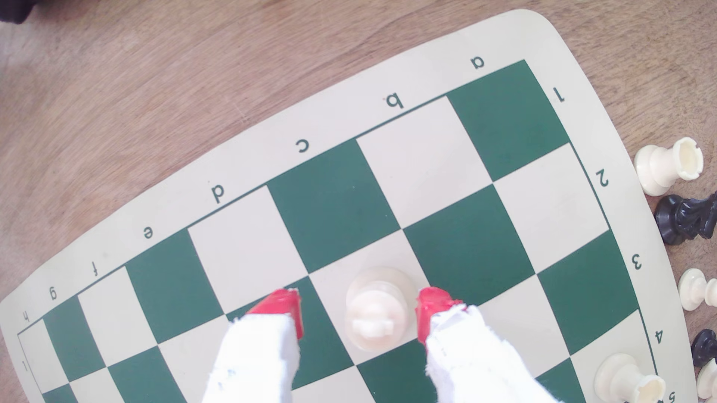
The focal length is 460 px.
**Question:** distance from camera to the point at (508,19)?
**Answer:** 0.169 m

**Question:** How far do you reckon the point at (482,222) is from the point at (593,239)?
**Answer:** 0.046 m

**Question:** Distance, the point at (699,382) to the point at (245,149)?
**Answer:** 0.233 m

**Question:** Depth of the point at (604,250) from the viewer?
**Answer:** 0.159 m

